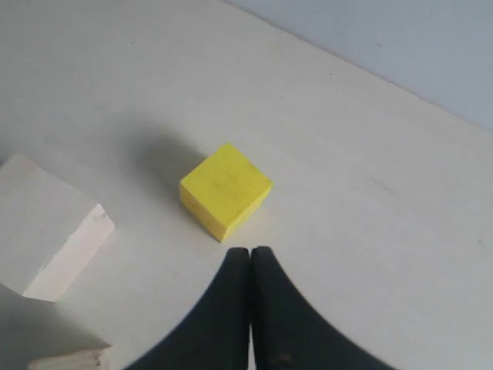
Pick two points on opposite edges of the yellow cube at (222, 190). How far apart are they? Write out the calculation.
Real size ~ 7.5 cm
Endpoints: (196, 217), (251, 162)
Size in pixels = sqrt((251 - 196)**2 + (217 - 162)**2) = 78 px
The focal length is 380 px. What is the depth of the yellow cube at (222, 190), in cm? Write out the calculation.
Distance from the camera = focal length * real size / size in pixels = 380 * 7.5 / 78 = 36.5 cm
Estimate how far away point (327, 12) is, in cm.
45.0
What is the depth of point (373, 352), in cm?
35.9
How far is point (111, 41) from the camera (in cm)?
46.2
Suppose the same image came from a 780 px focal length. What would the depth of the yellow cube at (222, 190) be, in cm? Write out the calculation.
Distance from the camera = focal length * real size / size in pixels = 780 * 7.5 / 78 = 75.0 cm
